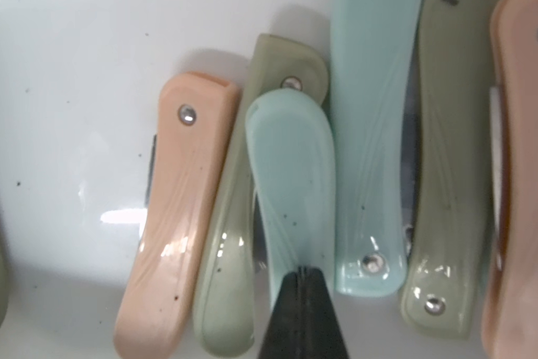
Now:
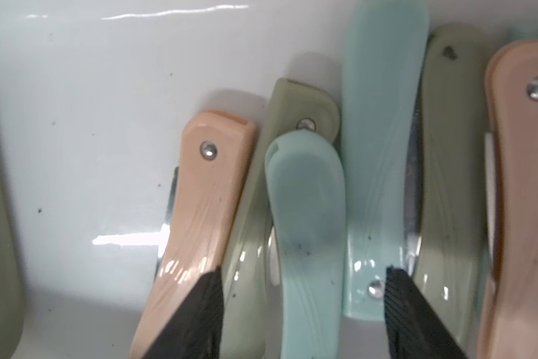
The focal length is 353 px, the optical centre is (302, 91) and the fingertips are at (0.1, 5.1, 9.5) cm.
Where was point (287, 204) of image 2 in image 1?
[269, 169]
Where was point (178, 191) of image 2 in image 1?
[157, 159]
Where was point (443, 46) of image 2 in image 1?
out of view
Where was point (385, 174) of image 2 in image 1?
[379, 137]
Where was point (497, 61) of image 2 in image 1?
[505, 3]
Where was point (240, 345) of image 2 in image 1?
[227, 322]
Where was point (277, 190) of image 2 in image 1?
[258, 154]
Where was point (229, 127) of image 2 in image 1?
[208, 89]
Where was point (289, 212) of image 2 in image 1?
[272, 179]
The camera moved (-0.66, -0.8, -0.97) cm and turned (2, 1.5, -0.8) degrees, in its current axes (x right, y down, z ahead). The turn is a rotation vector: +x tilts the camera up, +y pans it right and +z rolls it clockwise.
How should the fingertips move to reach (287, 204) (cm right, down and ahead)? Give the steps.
Same point in image 1: (269, 169)
Lens distortion: small
With the camera's turn undone = (269, 169) rotated by (-2, -1.5, 0.8) degrees = (258, 182)
Shift in x = 258 - 287 = -29 px
Pixels from centre = 258 - 302 = -44 px
Depth = (focal length · move right - pixels from centre · move ahead) / shift = (353 · (-0.66) - (-44) · (-0.97)) / (-29) = (-232.98 - 42.68) / (-29) = -275.66 / (-29) = 9.5 cm
Right of the camera ≈ -0.4 cm
Down from the camera ≈ 2.8 cm
From the fingertips = (right, down, depth) - fingertips = (-0.4, 2.8, 9.5) - (0.1, 5.1, 9.5) = (-0.5, -2.3, 0.0) cm
Between the fingers? no
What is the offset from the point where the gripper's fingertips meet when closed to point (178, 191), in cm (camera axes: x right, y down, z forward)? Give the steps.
Same point in image 1: (157, 159)
Lens distortion: small
With the camera's turn undone = (157, 159) rotated by (-2, -1.5, 0.8) degrees = (144, 171)
Shift in x = 144 - 178 = -34 px
Pixels from centre = 144 - 302 = -158 px
Depth = (focal length · move right - pixels from centre · move ahead) / shift = (353 · (-0.66) - (-158) · (-0.97)) / (-34) = (-232.98 - 153.26) / (-34) = -386.24 / (-34) = 11.4 cm
Right of the camera ≈ -4.0 cm
Down from the camera ≈ 3.0 cm
From the fingertips = (right, down, depth) - fingertips = (-4.0, 3.0, 11.4) - (0.1, 5.1, 9.5) = (-4.1, -2.1, 1.9) cm
Between the fingers? no
